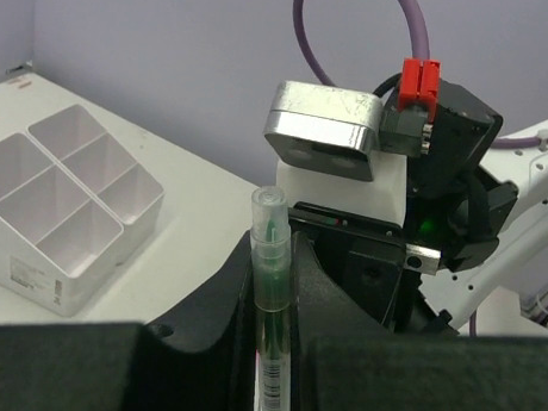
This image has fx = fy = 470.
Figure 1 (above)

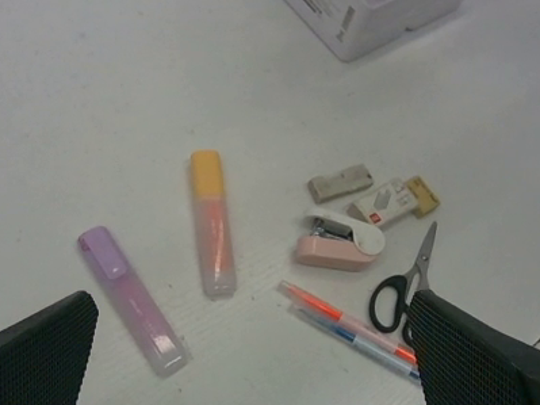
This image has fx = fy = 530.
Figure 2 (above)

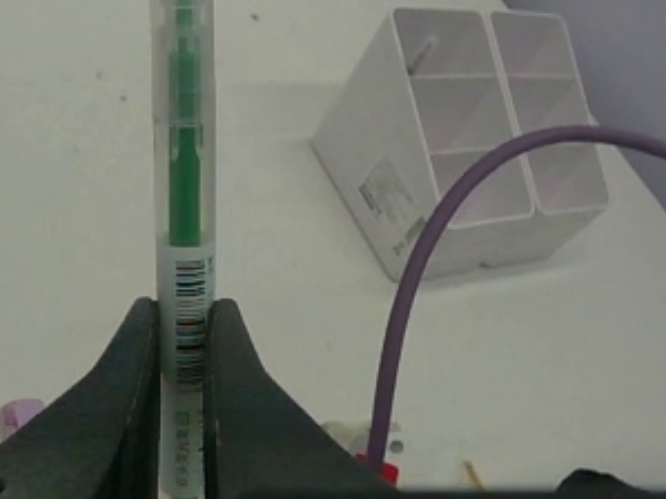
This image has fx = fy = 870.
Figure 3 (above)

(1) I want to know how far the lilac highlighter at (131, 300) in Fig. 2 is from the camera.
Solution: Looking through the camera, the lilac highlighter at (131, 300) in Fig. 2 is about 363 mm away.
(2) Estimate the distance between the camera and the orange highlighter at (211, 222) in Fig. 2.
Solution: The distance from the camera to the orange highlighter at (211, 222) in Fig. 2 comes out to 400 mm.
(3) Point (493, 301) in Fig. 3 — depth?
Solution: The camera is separated from point (493, 301) in Fig. 3 by 682 mm.
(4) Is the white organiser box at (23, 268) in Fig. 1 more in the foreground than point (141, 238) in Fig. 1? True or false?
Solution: true
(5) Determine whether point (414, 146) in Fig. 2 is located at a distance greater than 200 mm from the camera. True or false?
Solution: true
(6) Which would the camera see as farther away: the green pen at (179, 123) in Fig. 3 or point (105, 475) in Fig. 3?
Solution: For the green pen at (179, 123) in Fig. 3 versus point (105, 475) in Fig. 3, the deeper object is the green pen at (179, 123) in Fig. 3.
